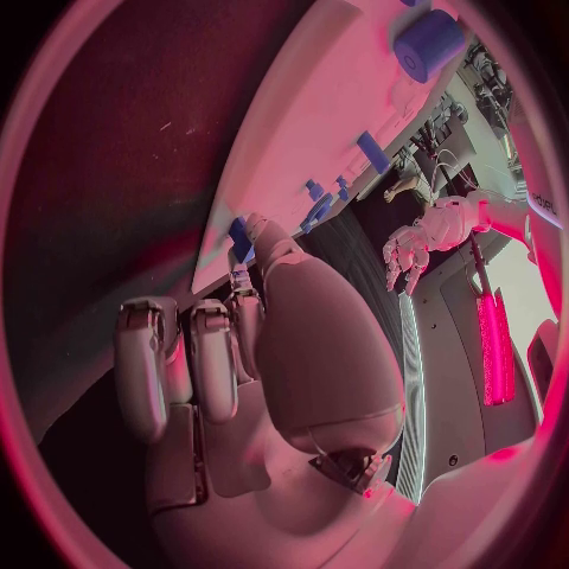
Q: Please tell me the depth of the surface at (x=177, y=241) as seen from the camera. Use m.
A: 0.094 meters.
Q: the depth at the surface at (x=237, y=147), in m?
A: 0.069 meters.
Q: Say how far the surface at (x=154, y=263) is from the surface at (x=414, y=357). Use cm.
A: 219.6 centimeters.
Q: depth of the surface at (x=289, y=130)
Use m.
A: 0.065 meters.
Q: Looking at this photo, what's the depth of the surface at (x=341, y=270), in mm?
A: 1243 millimeters.
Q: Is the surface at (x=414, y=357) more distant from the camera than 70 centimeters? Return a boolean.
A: True
